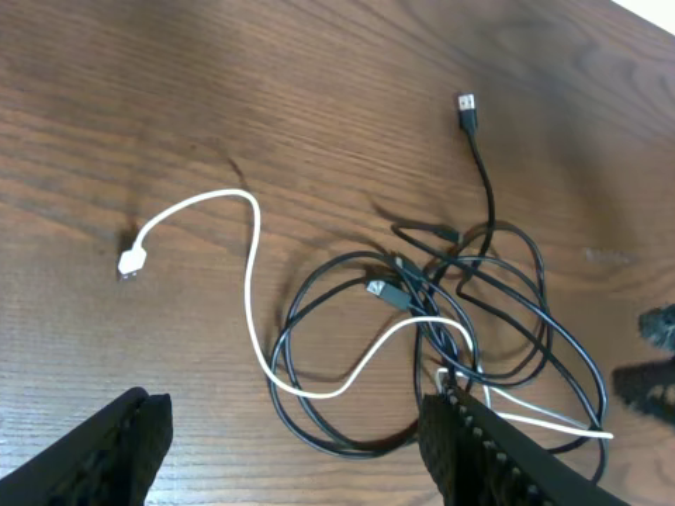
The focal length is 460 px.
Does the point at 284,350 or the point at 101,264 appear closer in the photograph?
the point at 101,264

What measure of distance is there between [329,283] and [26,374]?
20.9cm

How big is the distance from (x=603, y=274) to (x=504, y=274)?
0.509 ft

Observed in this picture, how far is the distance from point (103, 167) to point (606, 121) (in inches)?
21.19

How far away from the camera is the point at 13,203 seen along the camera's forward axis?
0.249 meters

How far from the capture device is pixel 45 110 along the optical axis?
0.260 m

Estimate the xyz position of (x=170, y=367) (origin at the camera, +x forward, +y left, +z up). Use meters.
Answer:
(0.290, 0.109, -0.075)

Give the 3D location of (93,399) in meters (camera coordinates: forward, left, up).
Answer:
(0.265, 0.149, -0.090)

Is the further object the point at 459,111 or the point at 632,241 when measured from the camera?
the point at 632,241

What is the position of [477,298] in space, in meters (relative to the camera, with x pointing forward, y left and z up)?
(0.430, -0.126, -0.042)

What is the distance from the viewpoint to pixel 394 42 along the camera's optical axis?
1.307 ft

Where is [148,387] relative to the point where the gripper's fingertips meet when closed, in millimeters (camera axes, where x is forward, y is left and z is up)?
(187, 112, -52)

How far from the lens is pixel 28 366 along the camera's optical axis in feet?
0.816

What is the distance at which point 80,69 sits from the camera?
0.272m

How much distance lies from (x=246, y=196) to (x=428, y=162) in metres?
0.173

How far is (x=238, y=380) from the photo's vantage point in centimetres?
31.2

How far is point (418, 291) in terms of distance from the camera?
1.282 ft

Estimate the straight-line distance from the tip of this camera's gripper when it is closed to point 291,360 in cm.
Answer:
24.3

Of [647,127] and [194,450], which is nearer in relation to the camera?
[194,450]

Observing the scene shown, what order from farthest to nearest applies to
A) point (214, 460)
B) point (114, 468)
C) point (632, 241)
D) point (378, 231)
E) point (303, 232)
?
point (632, 241) → point (378, 231) → point (303, 232) → point (214, 460) → point (114, 468)

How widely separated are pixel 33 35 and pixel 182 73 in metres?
0.090

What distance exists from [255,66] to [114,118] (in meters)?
0.109

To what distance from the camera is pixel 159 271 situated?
289 mm

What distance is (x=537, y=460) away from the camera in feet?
0.223

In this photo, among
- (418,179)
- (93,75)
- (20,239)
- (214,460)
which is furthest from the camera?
(418,179)

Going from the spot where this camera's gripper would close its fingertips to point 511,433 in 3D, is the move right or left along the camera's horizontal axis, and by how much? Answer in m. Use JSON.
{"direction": "right", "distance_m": 0.037}

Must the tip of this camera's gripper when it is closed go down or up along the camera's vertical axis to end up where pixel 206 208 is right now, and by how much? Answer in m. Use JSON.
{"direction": "up", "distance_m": 0.064}
